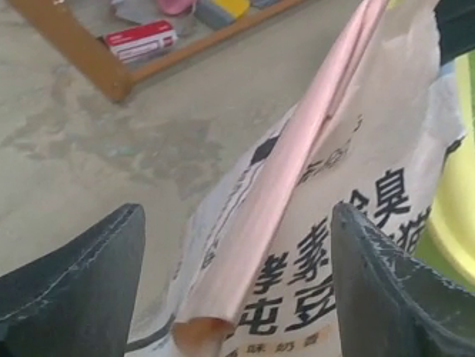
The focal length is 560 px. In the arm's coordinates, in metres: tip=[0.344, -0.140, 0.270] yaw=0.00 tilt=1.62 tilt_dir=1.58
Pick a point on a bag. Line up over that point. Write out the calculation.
Bag: pixel (237, 356)
Spot straight below the gripper: (237, 218)
Gap right in the image ≈ 0.020 m
Gap up in the image ≈ 0.003 m
Image right, in the arm's axes = (cos(yaw), sin(yaw)) = (cos(0.00), sin(0.00)) = (1.000, 0.000)
Image up, in the arm's axes = (-sin(yaw), cos(yaw)) = (0.000, 1.000)
Move = gap right · image right + gap up · image up = 0.020 · (1.000, 0.000) + 0.003 · (0.000, 1.000) = (0.020, 0.003) m
Target = tip + move = (0.344, -0.140) + (0.020, 0.003) = (0.364, -0.137) m
Distance to move = √(0.020² + 0.003²) = 0.02022 m
Lined up before the move (within 0.02 m)? 0.02022 ≥ 0.02, so no
